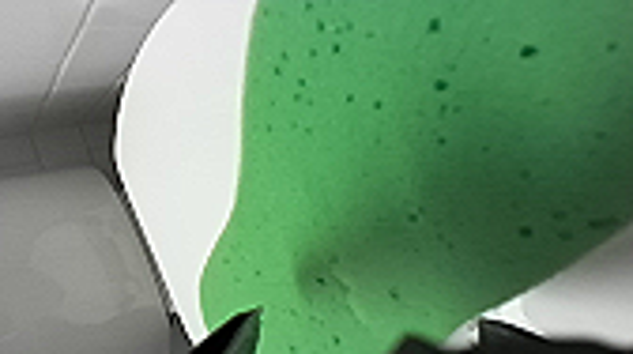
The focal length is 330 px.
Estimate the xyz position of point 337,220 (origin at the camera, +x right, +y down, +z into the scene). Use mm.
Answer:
(10, 14, 113)

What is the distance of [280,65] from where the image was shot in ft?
0.364

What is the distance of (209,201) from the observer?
0.301 meters

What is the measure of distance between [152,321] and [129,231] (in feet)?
0.475

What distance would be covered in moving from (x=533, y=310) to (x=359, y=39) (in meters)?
0.124

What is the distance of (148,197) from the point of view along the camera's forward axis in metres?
0.384

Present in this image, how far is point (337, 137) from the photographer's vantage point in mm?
104

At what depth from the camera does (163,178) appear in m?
0.349

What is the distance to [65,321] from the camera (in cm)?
43.1

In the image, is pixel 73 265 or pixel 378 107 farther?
pixel 73 265

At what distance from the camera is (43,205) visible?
1.510 ft

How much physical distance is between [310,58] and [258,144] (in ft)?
0.137

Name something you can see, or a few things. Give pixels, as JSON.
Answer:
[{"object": "sponge", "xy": [423, 141]}, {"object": "white lid", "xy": [178, 141]}]

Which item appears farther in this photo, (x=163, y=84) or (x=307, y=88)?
(x=163, y=84)

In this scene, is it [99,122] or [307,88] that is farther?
[99,122]

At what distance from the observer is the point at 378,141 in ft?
0.311

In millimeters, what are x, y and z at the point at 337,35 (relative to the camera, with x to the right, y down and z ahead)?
(9, -41, 94)

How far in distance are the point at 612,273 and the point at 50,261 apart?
56.1cm
